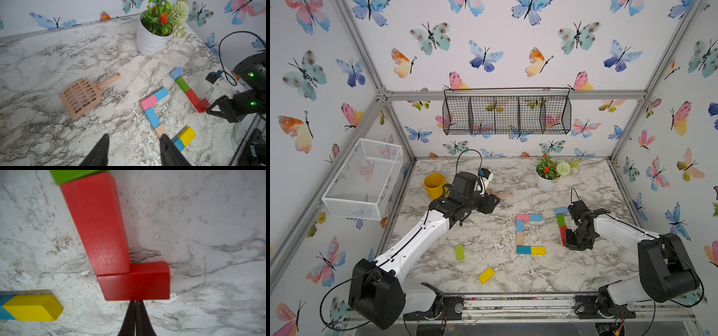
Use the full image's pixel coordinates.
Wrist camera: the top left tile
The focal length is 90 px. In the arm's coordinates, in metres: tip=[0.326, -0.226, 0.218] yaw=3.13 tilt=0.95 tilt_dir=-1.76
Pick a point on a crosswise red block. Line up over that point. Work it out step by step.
Crosswise red block: at (202, 105)
Spot straight below the gripper: (118, 134)
Gap right in the image ≈ 0.322 m
Gap up in the image ≈ 0.094 m
Image right, in the arm's axes = (cos(yaw), sin(yaw)) = (cos(3.13), sin(3.13)) = (-1.000, 0.012)
Image up, in the arm's axes = (-sin(yaw), cos(yaw)) = (-0.012, -1.000)
Move = gap right × image right + gap up × image up = 0.322 × (-1.000, 0.012) + 0.094 × (-0.012, -1.000) = (-0.323, -0.090) m
New position = tip + move = (0.326, -0.226) + (-0.323, -0.090) = (0.003, -0.316) m
Distance to move = √((-0.323)² + (-0.090)²) = 0.335 m
Lined up already (within 0.02 m)? 0.335 ≥ 0.02, so no
